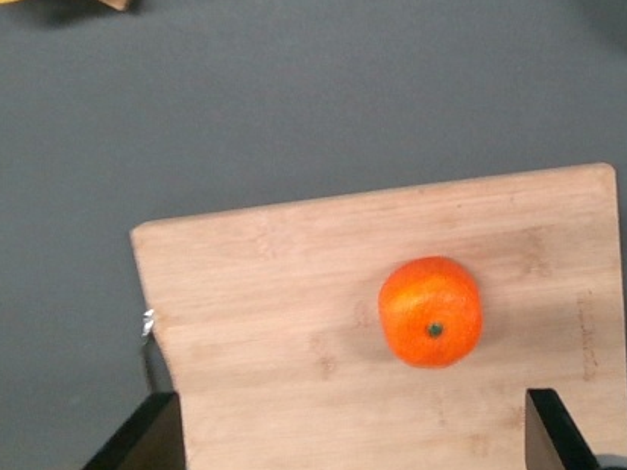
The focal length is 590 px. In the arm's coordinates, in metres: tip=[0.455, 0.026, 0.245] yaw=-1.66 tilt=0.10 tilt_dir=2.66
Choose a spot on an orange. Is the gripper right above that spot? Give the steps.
Orange: at (430, 313)
Where the gripper would land: (391, 236)
Offset right in the picture ~ 0.025 m
Offset up in the picture ~ -0.036 m
Picture right, in the arm's axes = (cos(yaw), sin(yaw)) = (cos(-1.66), sin(-1.66)) = (-0.089, -0.996)
Picture up, in the arm's axes = (-sin(yaw), cos(yaw)) = (0.996, -0.089)
Move = offset right * picture right + offset up * picture up = 0.025 * (-0.089, -0.996) + (-0.036) * (0.996, -0.089) = (-0.038, -0.022) m
Target = tip + move = (0.455, 0.026) + (-0.038, -0.022) = (0.417, 0.004) m
Length of the move = sqrt((-0.038)**2 + (-0.022)**2) = 0.044 m
Lined up (within 0.02 m)? 0.044 >= 0.02, so no
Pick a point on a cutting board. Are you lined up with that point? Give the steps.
Cutting board: at (305, 420)
Where the gripper would land: (391, 236)
Offset right in the picture ~ -0.066 m
Offset up in the picture ~ -0.139 m
Picture right, in the arm's axes = (cos(yaw), sin(yaw)) = (cos(-1.66), sin(-1.66)) = (-0.089, -0.996)
Picture up, in the arm's axes = (-sin(yaw), cos(yaw)) = (0.996, -0.089)
Move = offset right * picture right + offset up * picture up = -0.066 * (-0.089, -0.996) + (-0.139) * (0.996, -0.089) = (-0.133, 0.078) m
Target = tip + move = (0.455, 0.026) + (-0.133, 0.078) = (0.322, 0.104) m
Length of the move = sqrt((-0.133)**2 + 0.078**2) = 0.154 m
Lined up (within 0.02 m)? 0.154 >= 0.02, so no
